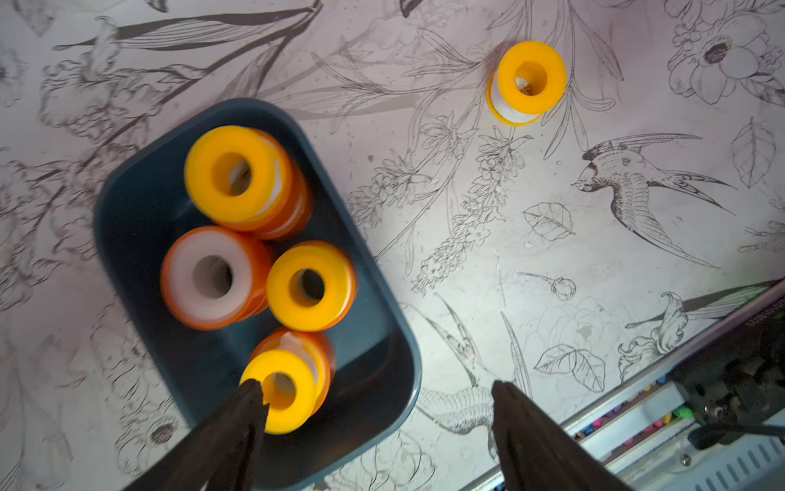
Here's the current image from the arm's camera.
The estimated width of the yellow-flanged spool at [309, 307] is 65 millimeters.
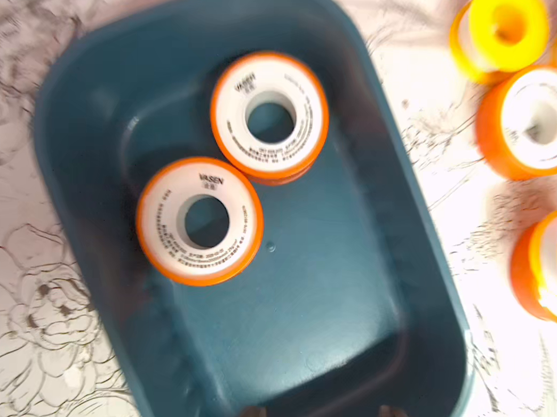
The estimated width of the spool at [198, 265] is 70 millimeters.
